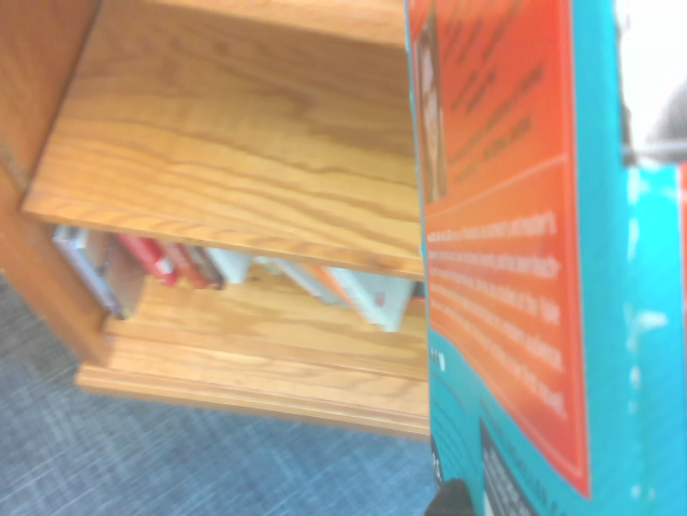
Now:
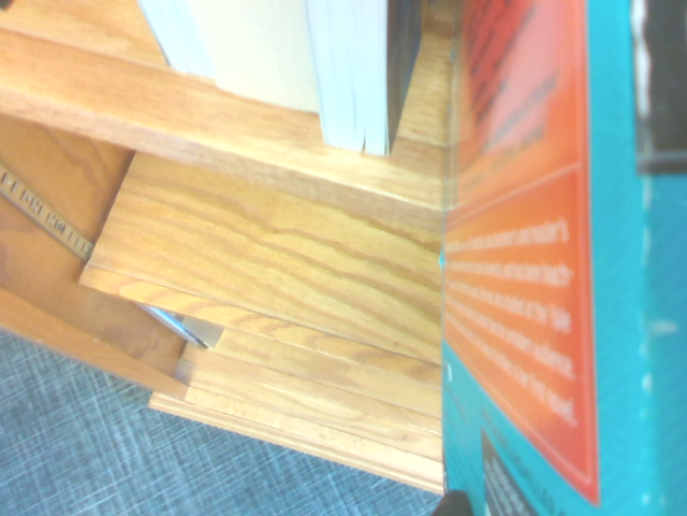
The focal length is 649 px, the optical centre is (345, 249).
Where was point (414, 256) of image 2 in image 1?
[287, 170]
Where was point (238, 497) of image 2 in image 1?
[167, 457]
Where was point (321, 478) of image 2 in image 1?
[243, 430]
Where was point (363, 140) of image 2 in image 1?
out of view
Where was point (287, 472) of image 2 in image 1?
[211, 429]
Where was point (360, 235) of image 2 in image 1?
[244, 159]
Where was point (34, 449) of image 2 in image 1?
out of view
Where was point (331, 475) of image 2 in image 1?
[251, 426]
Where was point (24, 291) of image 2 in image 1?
out of view
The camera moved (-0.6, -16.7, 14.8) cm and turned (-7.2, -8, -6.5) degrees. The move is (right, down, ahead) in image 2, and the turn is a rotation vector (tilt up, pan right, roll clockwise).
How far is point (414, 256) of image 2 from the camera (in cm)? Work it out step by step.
In image 1: (287, 170)
Lens distortion: small
With the camera's turn undone = (287, 170) rotated by (7.2, 8, 6.5) degrees = (392, 85)
Shift in y = 85 - 256 = -171 px
Pixels from centre = 85 - 249 = -164 px
Depth = (focal length * move down - pixels from centre * move ahead) / shift = (649 * (-16.7) - (-164) * 14.8) / (-171) = (-10838.3 - (-2427.2)) / (-171) = -8411.1 / (-171) = 49.2 cm
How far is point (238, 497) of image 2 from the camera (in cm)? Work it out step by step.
In image 1: (167, 457)
Lens distortion: small
With the camera's turn undone = (167, 457) rotated by (7.2, 8, 6.5) degrees = (249, 350)
Shift in y = 350 - 497 = -147 px
Pixels from centre = 350 - 249 = 101 px
Depth = (focal length * move down - pixels from centre * move ahead) / shift = (649 * (-16.7) - 101 * 14.8) / (-147) = (-10838.3 - 1494.8) / (-147) = -12333.1 / (-147) = 83.9 cm
